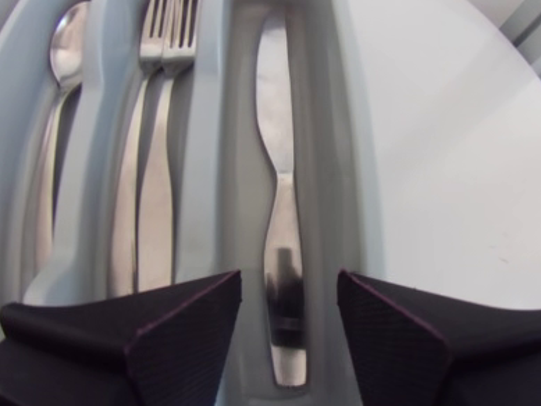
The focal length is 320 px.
### Work out how far the spot at [488, 146] is from the camera's viewpoint. Roughly is fine. Tell me briefly.
About 183 millimetres from the camera.

### Guess how far the spot at [334, 346] is from the lens. Roughly is fine. Tell me briefly.
Around 135 millimetres.

### What's the camera depth reading for the spot at [167, 96]? Roughly is fine. Tell me briefly.
157 millimetres, roughly.

### Is the spot at [206, 14] less than 87 millimetres out from the lens?
Nope.

### What's the depth of the spot at [316, 282] in this frame? Roughly is fine. Answer in a sentence.
Its depth is about 147 millimetres.

### Is the spot at [366, 319] set back farther from the camera than the spot at [480, 266]?
Nope.

### Could you work out the distance between the spot at [167, 96] and the spot at [334, 346]? Roughly is fine. Tell me briefly.
Somewhere around 152 millimetres.

